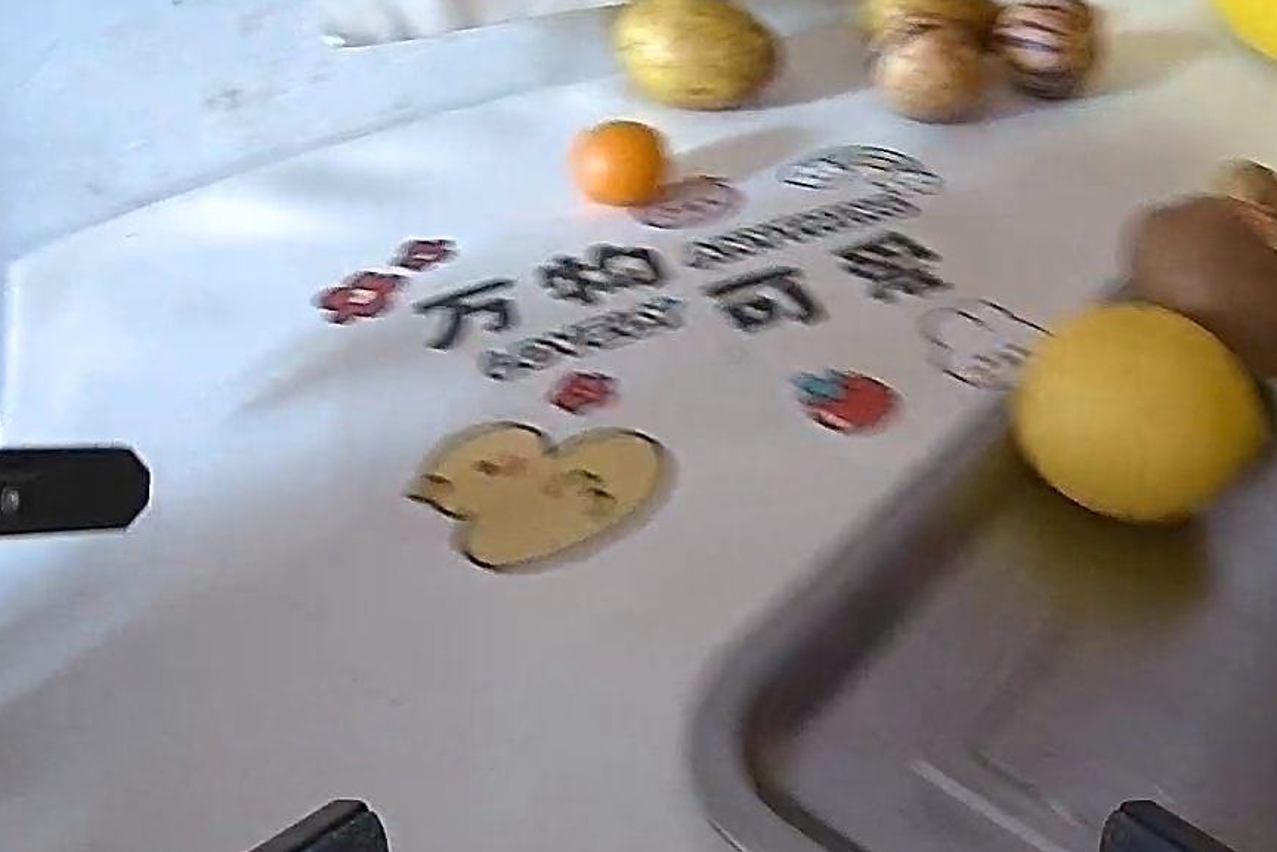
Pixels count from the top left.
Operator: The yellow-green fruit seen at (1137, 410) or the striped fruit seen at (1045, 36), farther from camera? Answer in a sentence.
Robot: From the camera's viewpoint, the farther of the yellow-green fruit seen at (1137, 410) and the striped fruit seen at (1045, 36) is the striped fruit.
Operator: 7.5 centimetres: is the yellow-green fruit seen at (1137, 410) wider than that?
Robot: no
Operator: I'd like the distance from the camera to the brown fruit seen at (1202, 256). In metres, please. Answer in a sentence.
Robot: The brown fruit seen at (1202, 256) lies at roughly 0.290 metres from the camera.
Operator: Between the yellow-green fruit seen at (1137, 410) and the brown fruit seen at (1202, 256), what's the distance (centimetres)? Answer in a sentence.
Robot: The real-world distance between the yellow-green fruit seen at (1137, 410) and the brown fruit seen at (1202, 256) is approximately 7.6 centimetres.
